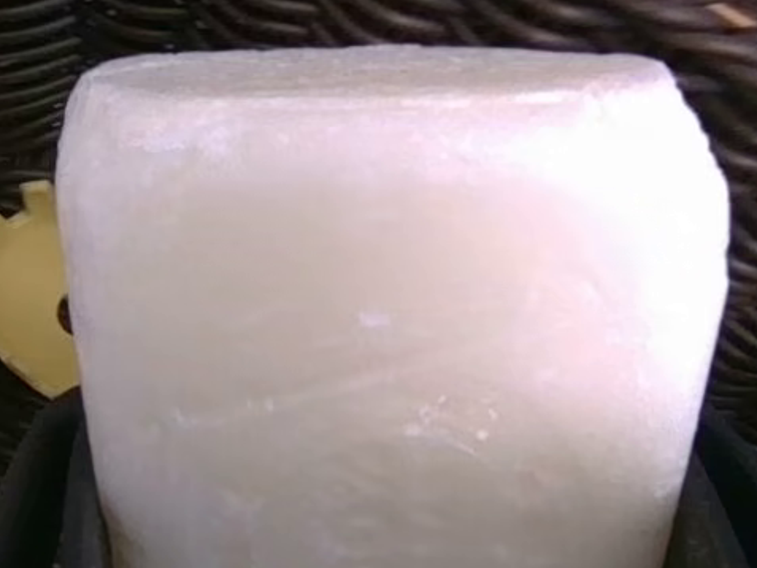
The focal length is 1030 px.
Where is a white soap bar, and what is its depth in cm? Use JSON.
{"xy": [400, 232], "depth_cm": 8.4}
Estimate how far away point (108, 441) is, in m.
0.09
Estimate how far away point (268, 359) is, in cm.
8.9
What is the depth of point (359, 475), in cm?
9.4
